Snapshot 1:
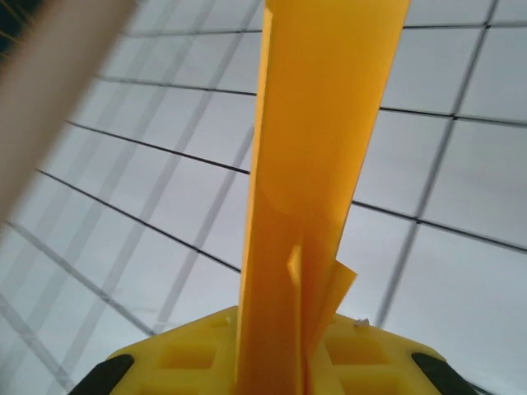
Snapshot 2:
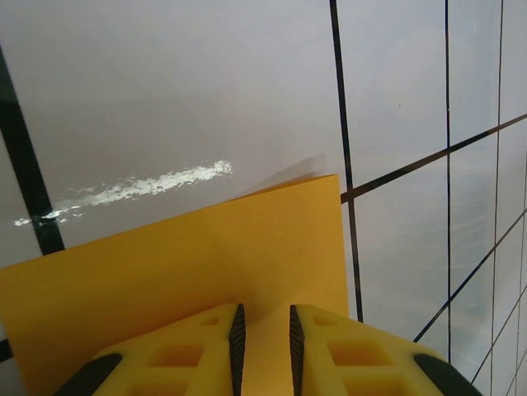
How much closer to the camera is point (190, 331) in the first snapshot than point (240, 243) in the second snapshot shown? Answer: 0.021 m.
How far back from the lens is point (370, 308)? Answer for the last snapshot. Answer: 0.147 m.
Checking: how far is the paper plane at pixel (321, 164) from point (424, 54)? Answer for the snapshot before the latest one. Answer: 0.326 m.
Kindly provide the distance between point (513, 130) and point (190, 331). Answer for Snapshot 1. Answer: 0.296 m.
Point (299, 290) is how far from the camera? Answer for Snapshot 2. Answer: 0.110 m.
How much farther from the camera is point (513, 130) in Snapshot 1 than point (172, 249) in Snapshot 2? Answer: 0.176 m.
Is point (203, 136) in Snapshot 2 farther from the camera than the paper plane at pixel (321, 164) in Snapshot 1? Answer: Yes.
